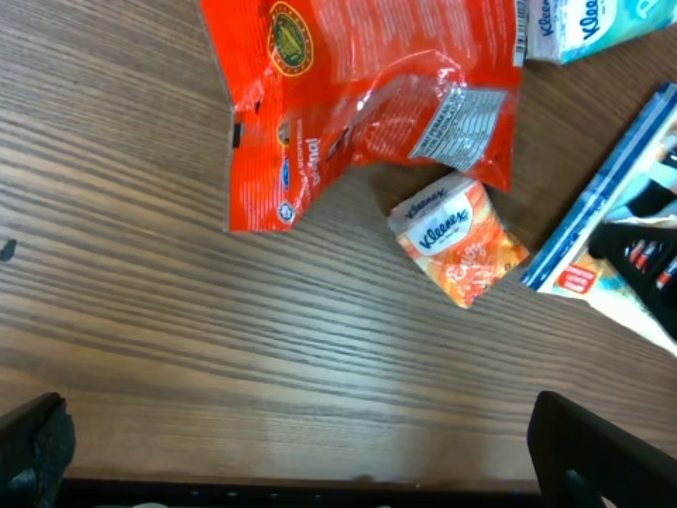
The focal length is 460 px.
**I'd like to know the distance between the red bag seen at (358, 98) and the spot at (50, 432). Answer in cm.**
15.1 centimetres

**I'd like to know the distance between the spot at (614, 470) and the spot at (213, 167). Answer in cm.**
19.3 centimetres

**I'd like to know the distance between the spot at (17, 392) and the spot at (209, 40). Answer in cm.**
22.2 centimetres

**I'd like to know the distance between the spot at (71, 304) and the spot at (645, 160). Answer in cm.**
33.7 centimetres

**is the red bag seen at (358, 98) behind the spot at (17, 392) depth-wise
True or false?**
false

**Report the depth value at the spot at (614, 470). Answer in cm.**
7.3 centimetres

